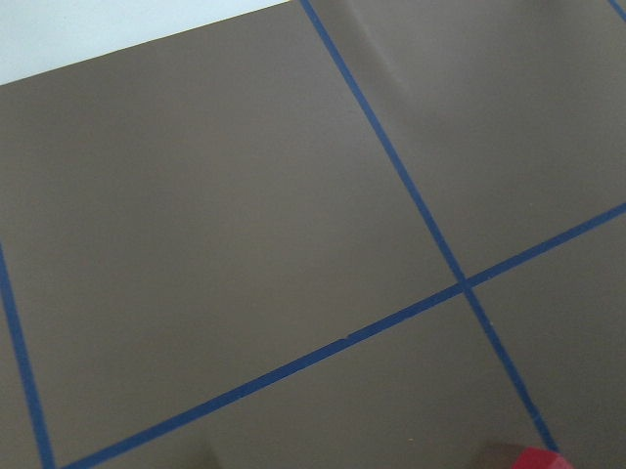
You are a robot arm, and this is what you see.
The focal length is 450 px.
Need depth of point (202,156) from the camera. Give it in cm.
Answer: 47.9 centimeters.
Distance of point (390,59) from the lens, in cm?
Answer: 54.3 centimeters.
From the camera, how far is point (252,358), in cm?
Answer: 41.9 centimeters.
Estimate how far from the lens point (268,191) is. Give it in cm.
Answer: 47.4 centimeters.
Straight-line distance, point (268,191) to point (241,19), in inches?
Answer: 8.9 inches.
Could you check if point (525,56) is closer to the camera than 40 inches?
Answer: Yes.
